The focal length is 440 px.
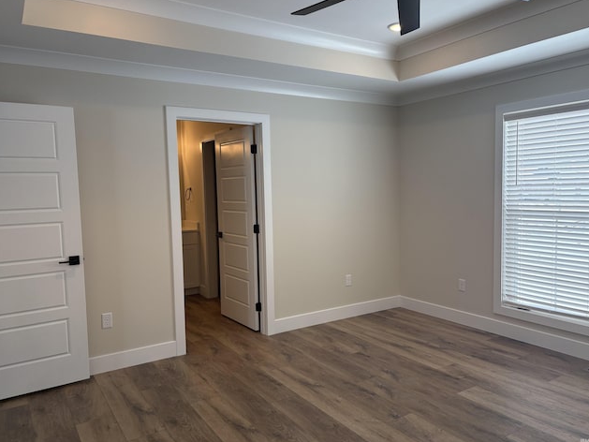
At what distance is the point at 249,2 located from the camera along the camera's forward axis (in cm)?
313

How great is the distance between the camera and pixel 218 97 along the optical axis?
4.11 metres

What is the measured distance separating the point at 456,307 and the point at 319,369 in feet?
6.33

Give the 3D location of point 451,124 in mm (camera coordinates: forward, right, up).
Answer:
(4696, 1676, 1032)

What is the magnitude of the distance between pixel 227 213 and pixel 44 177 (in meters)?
2.07

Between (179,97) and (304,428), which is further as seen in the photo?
(179,97)

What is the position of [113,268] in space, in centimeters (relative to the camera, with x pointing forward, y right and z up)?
(368, -151, -39)

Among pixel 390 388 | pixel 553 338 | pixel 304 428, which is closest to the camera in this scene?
pixel 304 428

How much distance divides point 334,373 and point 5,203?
275cm

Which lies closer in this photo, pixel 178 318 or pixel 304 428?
pixel 304 428

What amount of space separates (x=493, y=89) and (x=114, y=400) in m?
4.25

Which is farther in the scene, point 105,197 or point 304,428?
point 105,197

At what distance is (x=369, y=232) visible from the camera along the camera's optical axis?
522cm

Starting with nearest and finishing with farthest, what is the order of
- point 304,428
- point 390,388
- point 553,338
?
point 304,428
point 390,388
point 553,338

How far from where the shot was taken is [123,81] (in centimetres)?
365

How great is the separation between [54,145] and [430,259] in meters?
3.91

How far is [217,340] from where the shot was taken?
4376mm

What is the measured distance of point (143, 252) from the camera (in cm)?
382

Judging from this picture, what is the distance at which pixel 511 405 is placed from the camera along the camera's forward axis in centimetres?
295

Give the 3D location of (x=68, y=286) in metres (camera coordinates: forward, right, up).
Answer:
(3.36, -1.71, -0.49)

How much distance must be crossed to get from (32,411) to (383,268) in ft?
12.4

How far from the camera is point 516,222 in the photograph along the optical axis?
418 centimetres

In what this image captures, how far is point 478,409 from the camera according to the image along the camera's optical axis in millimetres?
2915
